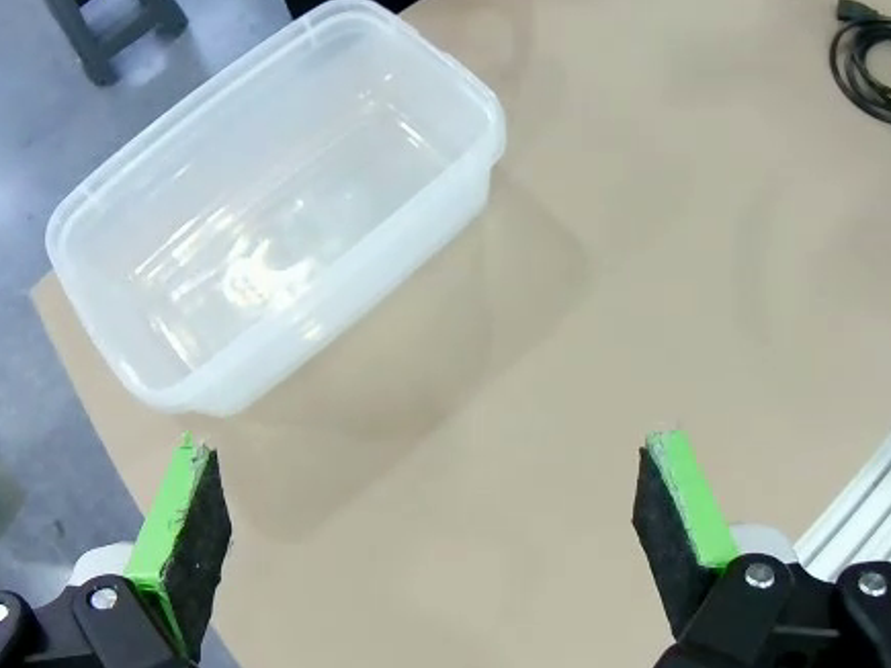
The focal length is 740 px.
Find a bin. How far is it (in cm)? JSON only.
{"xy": [281, 199], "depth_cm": 63.8}
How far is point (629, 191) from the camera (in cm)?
60.7
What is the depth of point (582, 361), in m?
0.548
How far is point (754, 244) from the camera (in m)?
0.570
